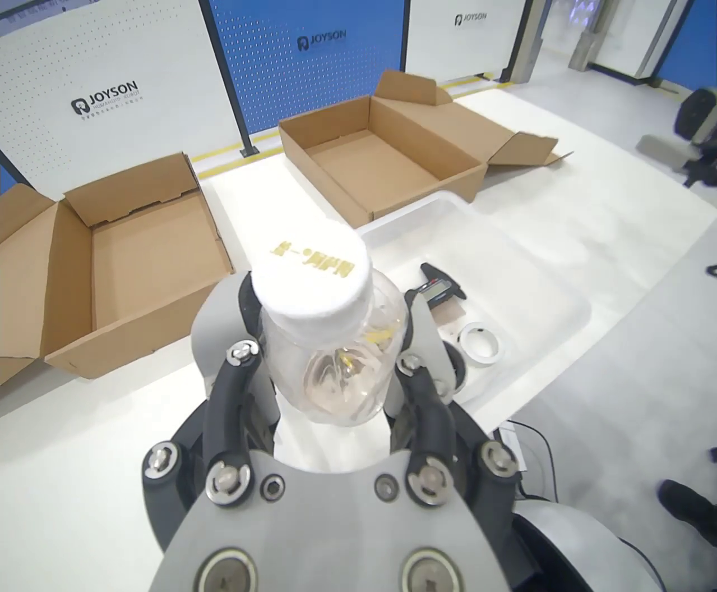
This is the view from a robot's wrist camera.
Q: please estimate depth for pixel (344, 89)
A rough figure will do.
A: 89in
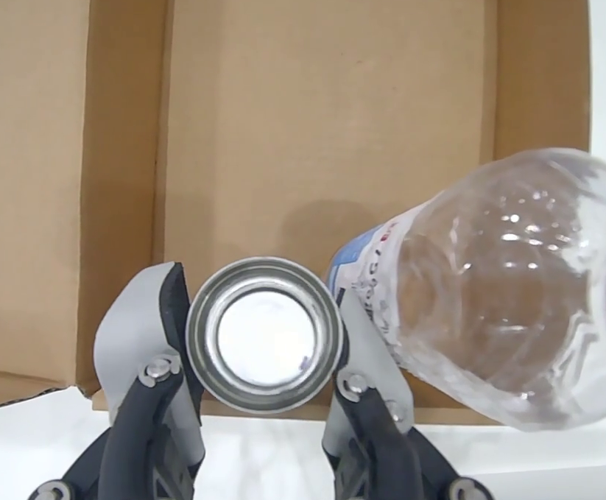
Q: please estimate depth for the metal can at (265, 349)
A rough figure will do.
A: 4in
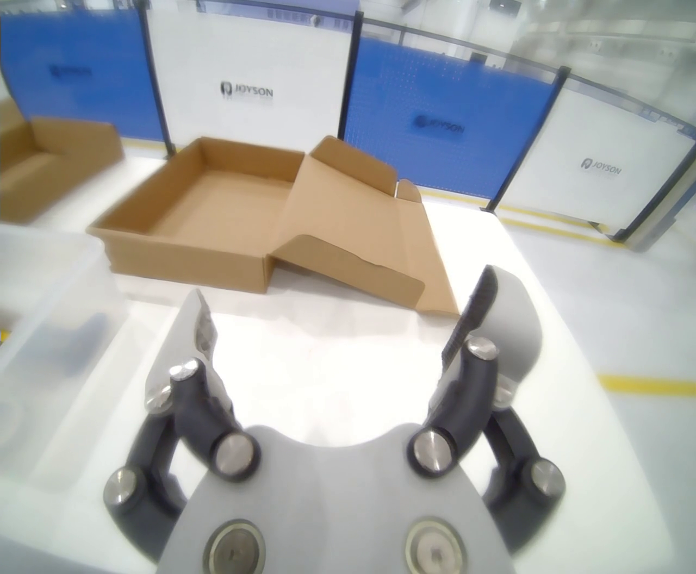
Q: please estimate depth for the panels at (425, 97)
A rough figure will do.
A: 75in
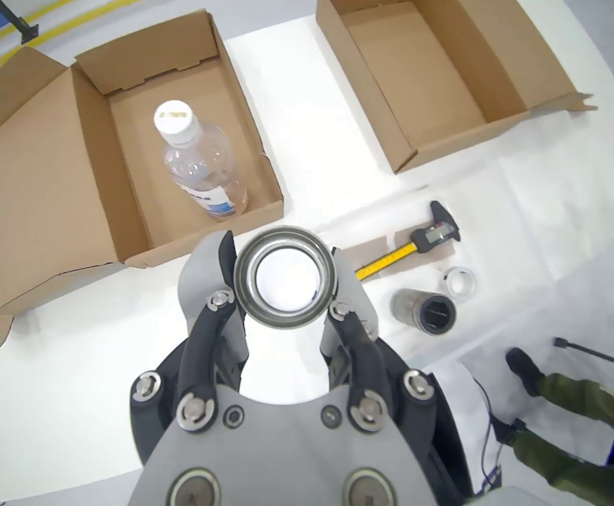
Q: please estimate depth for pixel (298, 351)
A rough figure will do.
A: 13in
